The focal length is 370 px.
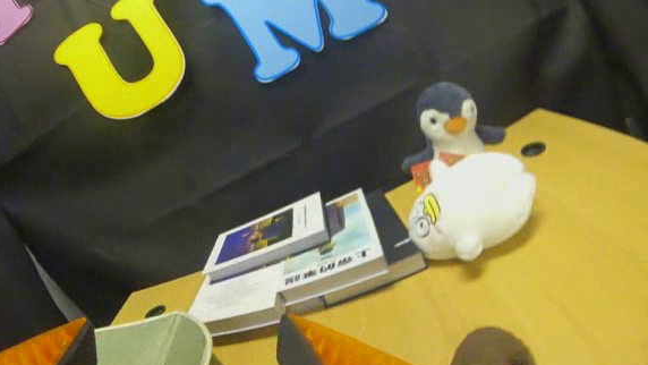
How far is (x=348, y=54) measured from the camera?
81.3 centimetres

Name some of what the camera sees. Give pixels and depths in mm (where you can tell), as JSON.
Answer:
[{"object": "wooden table", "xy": [596, 288]}, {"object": "white plush toy", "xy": [471, 209], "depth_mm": 486}, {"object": "small penguin plush", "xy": [449, 124], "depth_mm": 574}]

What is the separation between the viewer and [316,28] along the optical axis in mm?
789

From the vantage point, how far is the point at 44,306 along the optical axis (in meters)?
0.855

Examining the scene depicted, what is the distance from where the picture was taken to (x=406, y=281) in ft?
1.762

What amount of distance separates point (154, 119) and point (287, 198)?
1.311 feet

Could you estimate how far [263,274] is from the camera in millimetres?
589

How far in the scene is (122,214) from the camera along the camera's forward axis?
898 millimetres

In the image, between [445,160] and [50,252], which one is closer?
[445,160]

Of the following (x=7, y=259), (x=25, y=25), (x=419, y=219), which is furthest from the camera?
(x=7, y=259)

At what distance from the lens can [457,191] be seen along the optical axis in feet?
1.683

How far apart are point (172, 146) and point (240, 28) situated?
372 millimetres

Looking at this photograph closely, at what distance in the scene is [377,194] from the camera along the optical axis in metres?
0.764

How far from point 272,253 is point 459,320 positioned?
336 millimetres

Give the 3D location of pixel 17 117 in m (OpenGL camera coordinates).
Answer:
(-0.861, 0.226, -0.788)

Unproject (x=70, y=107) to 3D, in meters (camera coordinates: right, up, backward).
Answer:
(-0.654, 0.238, -0.798)

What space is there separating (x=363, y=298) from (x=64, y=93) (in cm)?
91.6

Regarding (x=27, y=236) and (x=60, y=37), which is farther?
(x=27, y=236)
